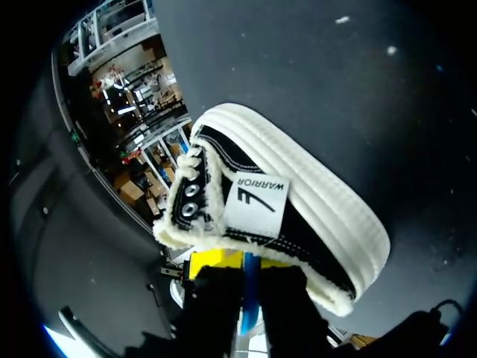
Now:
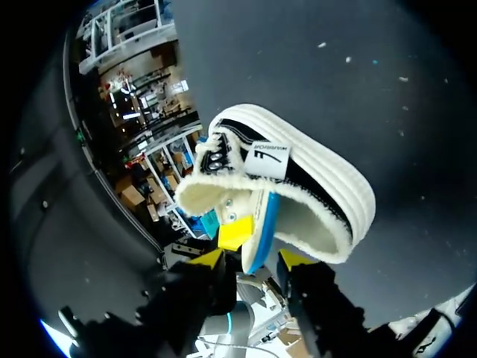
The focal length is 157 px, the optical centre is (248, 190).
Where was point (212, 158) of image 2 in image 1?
[187, 193]
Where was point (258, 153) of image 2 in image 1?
[244, 193]
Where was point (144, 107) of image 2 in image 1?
[139, 99]
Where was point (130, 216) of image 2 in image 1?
[131, 211]
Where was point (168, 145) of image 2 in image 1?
[164, 138]
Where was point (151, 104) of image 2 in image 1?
[146, 96]
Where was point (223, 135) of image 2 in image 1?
[203, 150]
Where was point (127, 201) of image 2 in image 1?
[126, 196]
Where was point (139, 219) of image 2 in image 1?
[140, 213]
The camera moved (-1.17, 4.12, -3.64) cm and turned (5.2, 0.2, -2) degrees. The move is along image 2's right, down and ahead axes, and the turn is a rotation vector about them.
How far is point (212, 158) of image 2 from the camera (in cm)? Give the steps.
In image 1: (187, 193)
Lens distortion: small
Corrected for the turn = (187, 193) rotated by (-5.2, -0.2, 2) degrees = (186, 205)
Disparity in y = 205 - 158 = 47 px
Pixels from centre = 205 - 190 = 15 px
Depth = (focal length · move down - pixels from centre · move ahead) / disparity = (157 · 4.12 - 15 · (-3.64)) / 47 = (646.84 - (-54.6)) / 47 = 701.44 / 47 = 14.9 cm
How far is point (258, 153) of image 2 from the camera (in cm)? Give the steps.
In image 1: (244, 193)
Lens distortion: small
Corrected for the turn = (244, 193) rotated by (-5.2, -0.2, 2) degrees = (243, 207)
Disparity in y = 207 - 153 = 54 px
Pixels from centre = 207 - 190 = 17 px
Depth = (focal length · move down - pixels from centre · move ahead) / disparity = (157 · 4.12 - 17 · (-3.64)) / 54 = (646.84 - (-61.88)) / 54 = 708.72 / 54 = 13.1 cm
